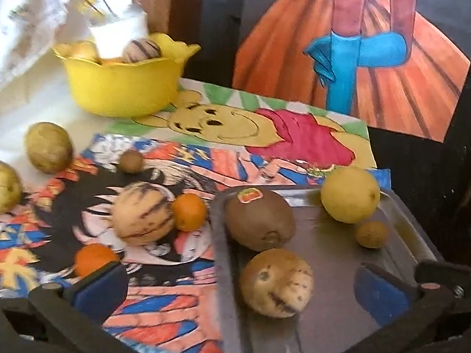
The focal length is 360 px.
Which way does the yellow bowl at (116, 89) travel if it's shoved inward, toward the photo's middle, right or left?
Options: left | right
right
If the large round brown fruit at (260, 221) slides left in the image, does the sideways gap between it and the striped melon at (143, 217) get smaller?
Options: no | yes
yes
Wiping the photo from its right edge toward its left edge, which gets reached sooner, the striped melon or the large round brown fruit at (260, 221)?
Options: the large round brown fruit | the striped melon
the large round brown fruit
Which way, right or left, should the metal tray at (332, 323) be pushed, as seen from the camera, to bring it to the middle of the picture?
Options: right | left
left
